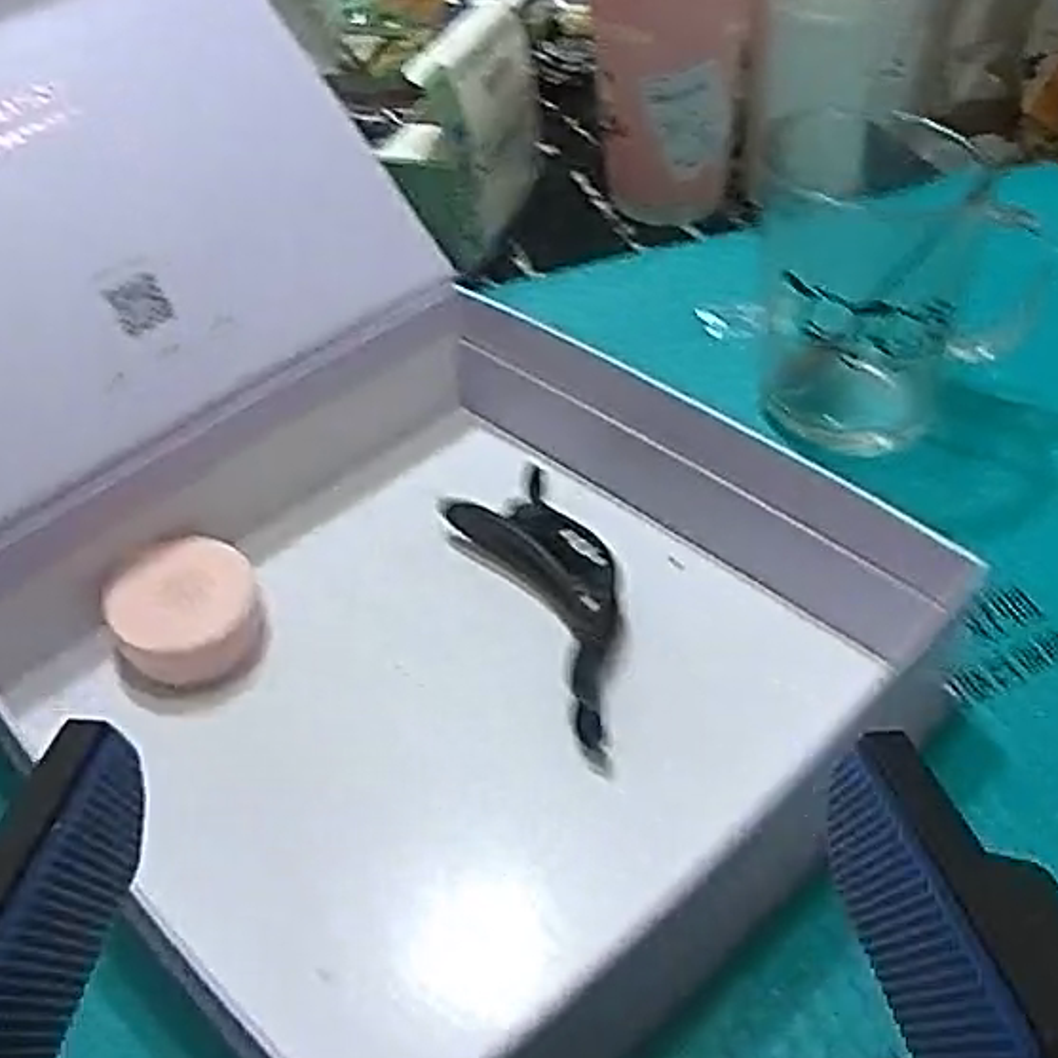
the black hair clip z distance from camera:
37.6 centimetres.
the round pink compact span across:
5.0 centimetres.
sensor-to-round pink compact distance:
34.9 centimetres.
